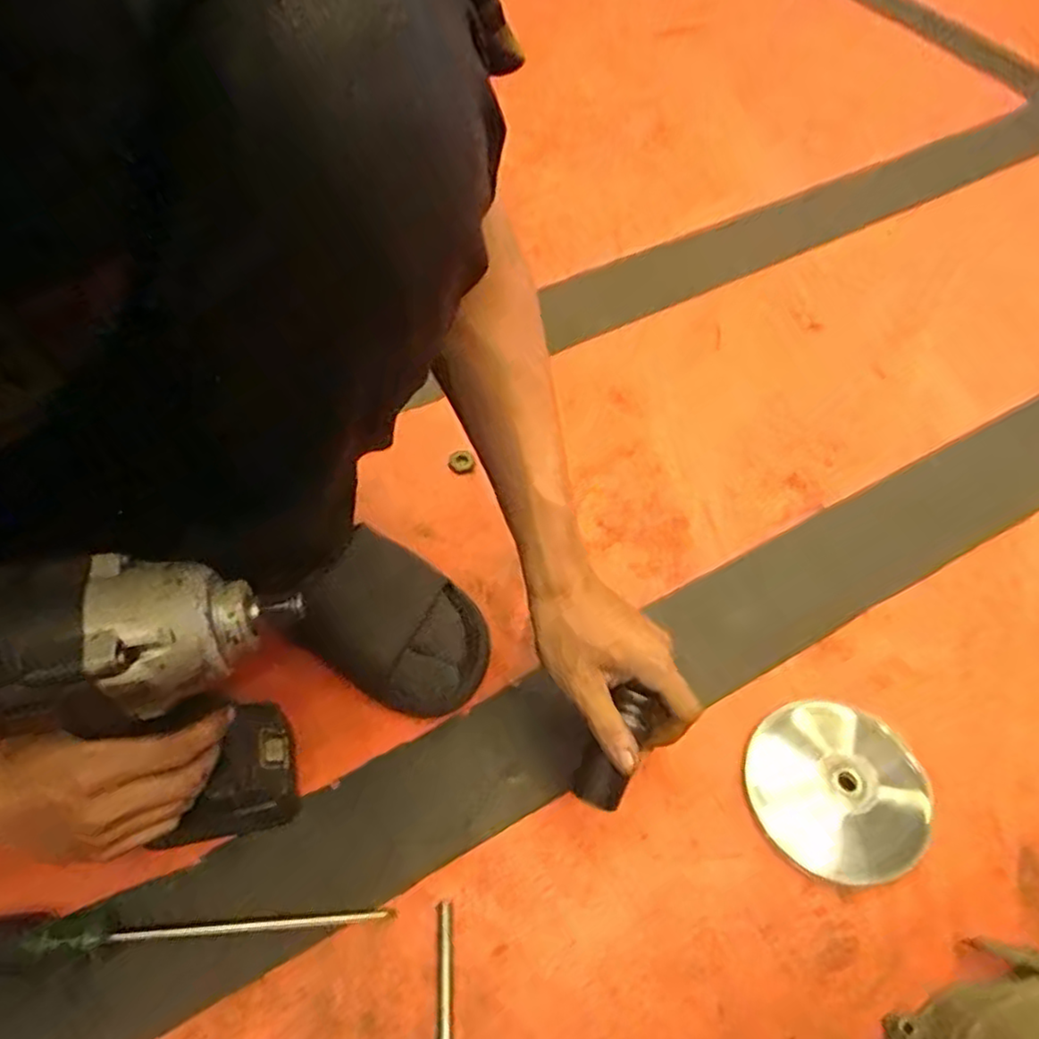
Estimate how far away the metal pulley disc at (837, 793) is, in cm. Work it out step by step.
Endpoints: (744, 793), (931, 793)
Real size ~ 13.9 cm
Size in the image = 931 - 744 = 187 px
Focal length ~ 680 px
Distance from the camera = focal length * real size / size in the image = 680 * 13.9 / 187 = 50.5 cm
